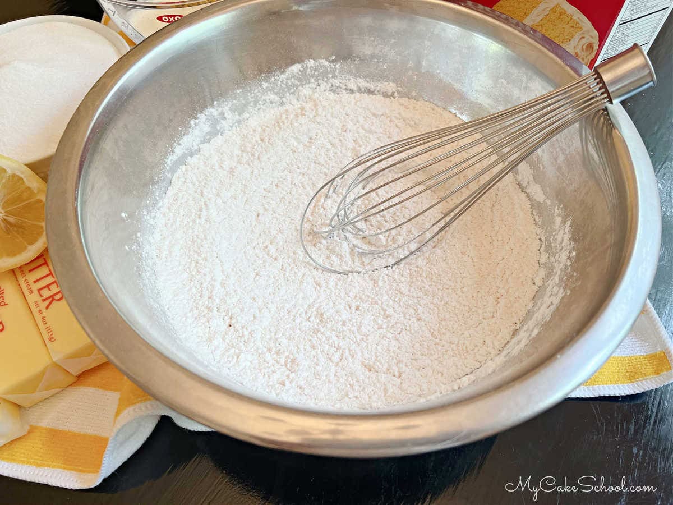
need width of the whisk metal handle Approx. 2.4 cm
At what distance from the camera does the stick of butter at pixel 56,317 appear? Approx. 42.5 cm
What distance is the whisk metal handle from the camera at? Approx. 37.7 cm
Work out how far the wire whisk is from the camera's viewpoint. Approx. 42.6 cm
